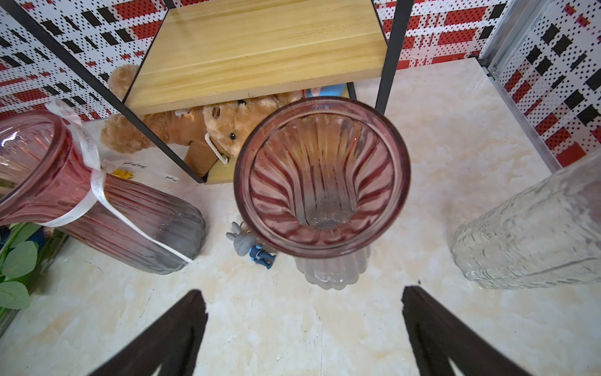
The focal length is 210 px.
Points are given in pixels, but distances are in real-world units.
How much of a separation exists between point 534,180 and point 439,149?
13.1cm

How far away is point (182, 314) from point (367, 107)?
0.134 metres

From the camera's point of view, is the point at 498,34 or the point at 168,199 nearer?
the point at 168,199

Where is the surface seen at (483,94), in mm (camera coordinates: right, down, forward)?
(337, -157, 391)

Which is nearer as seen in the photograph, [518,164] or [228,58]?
[228,58]

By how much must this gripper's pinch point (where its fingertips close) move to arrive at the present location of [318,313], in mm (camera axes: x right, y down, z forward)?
(20, 104, 177)

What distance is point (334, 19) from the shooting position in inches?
9.80

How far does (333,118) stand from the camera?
0.144m

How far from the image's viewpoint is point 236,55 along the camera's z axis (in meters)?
0.245

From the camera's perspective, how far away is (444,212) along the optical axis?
0.306 metres

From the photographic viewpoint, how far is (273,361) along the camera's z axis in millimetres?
257

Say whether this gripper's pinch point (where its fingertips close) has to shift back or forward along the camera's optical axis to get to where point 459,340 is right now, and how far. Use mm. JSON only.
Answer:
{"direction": "back", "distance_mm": 30}

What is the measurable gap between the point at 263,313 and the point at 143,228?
0.177m

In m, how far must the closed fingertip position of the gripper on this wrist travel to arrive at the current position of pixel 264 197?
0.060

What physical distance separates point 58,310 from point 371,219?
49.1 cm

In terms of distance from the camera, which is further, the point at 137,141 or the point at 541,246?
the point at 137,141

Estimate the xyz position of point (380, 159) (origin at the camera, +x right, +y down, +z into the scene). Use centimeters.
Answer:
(4.7, -1.4, 12.7)

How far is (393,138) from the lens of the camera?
0.120m

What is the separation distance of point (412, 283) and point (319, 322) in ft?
0.425

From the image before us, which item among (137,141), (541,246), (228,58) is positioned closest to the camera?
(541,246)

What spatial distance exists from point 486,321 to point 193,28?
507 mm

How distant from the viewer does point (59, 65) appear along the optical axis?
445 millimetres

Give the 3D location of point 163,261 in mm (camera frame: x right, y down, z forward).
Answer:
(-185, 94, 279)

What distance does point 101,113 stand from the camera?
0.553 meters

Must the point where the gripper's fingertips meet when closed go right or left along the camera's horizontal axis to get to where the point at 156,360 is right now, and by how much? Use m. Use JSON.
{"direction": "left", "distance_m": 0.047}

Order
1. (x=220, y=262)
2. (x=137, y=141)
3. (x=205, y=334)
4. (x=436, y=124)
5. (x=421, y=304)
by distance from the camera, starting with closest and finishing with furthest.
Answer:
(x=421, y=304) < (x=205, y=334) < (x=220, y=262) < (x=137, y=141) < (x=436, y=124)

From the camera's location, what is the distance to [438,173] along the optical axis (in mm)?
335
